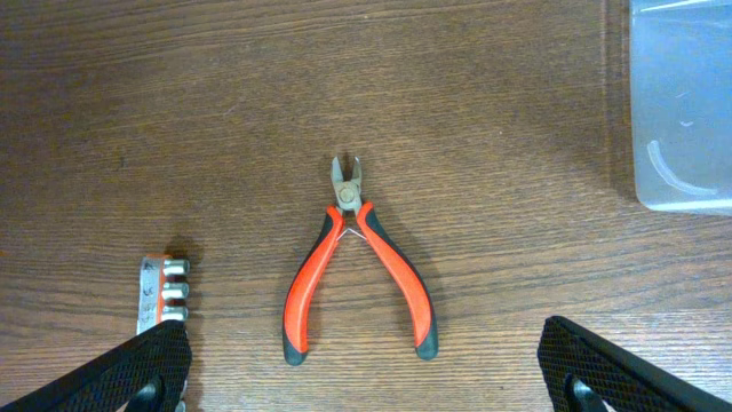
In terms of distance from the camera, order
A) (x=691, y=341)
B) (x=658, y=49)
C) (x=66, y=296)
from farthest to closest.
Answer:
(x=66, y=296) → (x=658, y=49) → (x=691, y=341)

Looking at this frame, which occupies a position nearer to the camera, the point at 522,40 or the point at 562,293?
the point at 562,293

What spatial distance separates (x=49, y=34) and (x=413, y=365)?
311 millimetres

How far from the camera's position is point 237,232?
0.208 metres

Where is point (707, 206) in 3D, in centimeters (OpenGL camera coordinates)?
(16.5, 0.0, -17.8)

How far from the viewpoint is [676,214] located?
18.0 centimetres

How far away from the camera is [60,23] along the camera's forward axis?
9.68 inches

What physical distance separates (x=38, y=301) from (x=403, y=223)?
0.222 metres

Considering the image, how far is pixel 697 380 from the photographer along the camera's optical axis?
16.9 cm

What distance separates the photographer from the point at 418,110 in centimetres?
20.4

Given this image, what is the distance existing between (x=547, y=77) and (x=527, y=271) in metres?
0.104

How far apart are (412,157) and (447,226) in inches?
1.63

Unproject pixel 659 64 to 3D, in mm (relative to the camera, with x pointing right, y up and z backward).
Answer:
(151, 74, -190)

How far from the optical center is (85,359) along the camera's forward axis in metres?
0.210

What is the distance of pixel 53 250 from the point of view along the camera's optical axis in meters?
0.223

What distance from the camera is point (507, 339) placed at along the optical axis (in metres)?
0.182

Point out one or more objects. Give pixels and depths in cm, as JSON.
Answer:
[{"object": "small orange bit holder", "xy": [160, 294], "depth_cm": 19.4}]

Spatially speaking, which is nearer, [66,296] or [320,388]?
[320,388]
